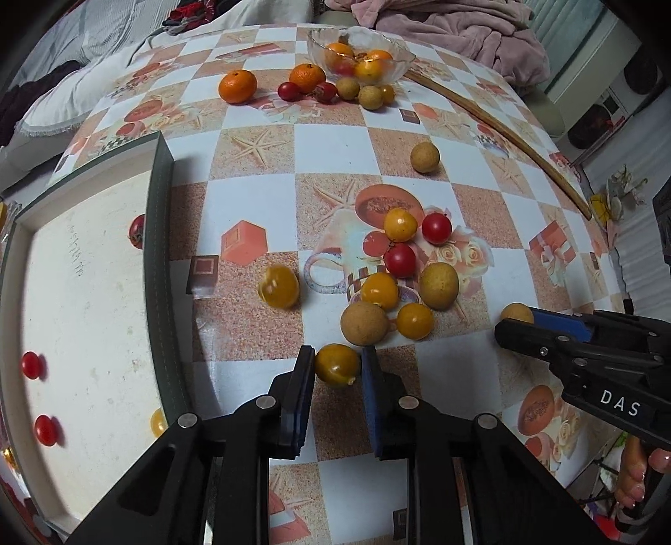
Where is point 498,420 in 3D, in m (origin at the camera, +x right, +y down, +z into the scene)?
(0.052, 0.043, 0.063)

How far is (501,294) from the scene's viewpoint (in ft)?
0.570

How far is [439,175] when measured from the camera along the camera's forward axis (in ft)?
0.657

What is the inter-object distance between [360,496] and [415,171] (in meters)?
0.243

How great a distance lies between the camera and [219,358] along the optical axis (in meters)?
0.132

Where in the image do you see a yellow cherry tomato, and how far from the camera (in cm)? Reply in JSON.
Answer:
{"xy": [337, 364], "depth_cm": 11.2}

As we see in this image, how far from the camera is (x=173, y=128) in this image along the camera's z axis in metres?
0.178

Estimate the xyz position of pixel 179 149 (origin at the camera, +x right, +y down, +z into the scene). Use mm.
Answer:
(-139, -120, 171)

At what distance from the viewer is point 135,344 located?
0.389 feet

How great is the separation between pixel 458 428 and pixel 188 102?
13.44 inches

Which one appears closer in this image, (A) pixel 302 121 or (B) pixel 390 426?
(B) pixel 390 426

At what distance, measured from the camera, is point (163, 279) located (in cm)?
12.7

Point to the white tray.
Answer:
(84, 294)

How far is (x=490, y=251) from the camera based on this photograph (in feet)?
0.603

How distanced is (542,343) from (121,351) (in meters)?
0.244

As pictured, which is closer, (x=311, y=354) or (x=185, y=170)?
(x=311, y=354)

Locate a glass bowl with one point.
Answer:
(360, 55)

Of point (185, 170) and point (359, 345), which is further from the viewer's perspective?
point (185, 170)

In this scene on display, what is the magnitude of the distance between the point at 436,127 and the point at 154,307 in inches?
11.64

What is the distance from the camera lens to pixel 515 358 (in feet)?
0.522
